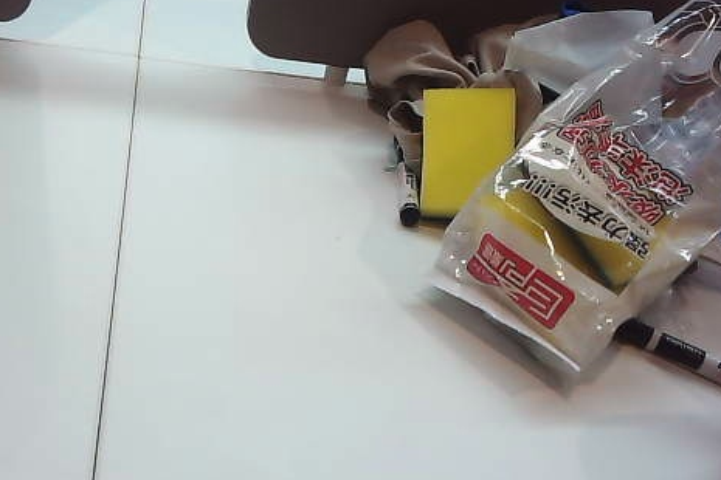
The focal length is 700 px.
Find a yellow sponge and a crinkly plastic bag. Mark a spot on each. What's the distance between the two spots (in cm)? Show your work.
Yellow sponge: pixel (469, 124), depth ≈ 54.7 cm
Crinkly plastic bag: pixel (603, 205), depth ≈ 43.2 cm
Offset across the image ≈ 8.3 cm
Depth offset = 54.7 − 43.2 = 11.5 cm
Total distance = √(offset across the image² + depth offset²) = √(8.3² + 11.5²) = 14.2 cm
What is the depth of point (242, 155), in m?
0.588
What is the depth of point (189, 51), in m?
0.737
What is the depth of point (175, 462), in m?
0.341
